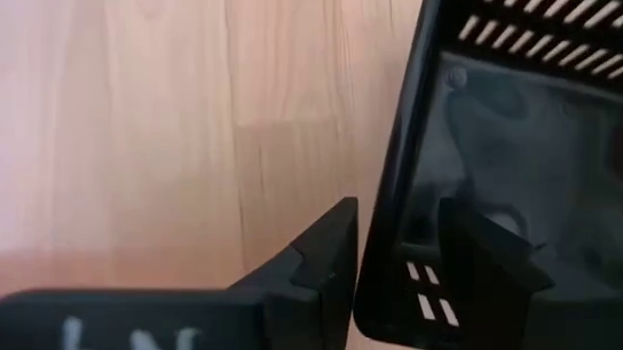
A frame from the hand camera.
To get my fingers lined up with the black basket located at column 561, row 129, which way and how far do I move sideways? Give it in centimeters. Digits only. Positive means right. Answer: 7.0
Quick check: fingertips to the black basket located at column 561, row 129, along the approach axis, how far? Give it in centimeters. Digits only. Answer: 5.0
